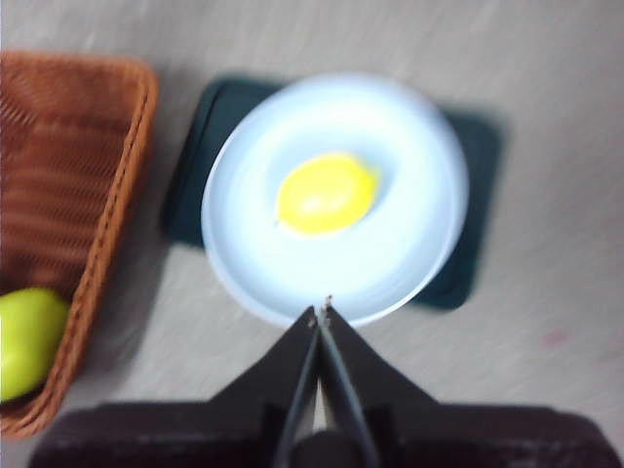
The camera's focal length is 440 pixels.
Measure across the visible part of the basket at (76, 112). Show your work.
True span: about 24.6 cm
Opposite edges: (78, 56), (78, 366)
Span in pixels = 366 - 56 = 310 px
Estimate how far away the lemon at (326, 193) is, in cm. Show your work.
True span: about 6.9 cm
Opposite edges: (278, 193), (374, 193)
Span in pixels = 374 - 278 = 96 px
Depth = focal length * true span / span in pixels = 440 * 6.9 / 96 = 31.6 cm
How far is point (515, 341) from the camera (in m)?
0.32
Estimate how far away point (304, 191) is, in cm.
30.6
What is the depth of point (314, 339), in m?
0.11
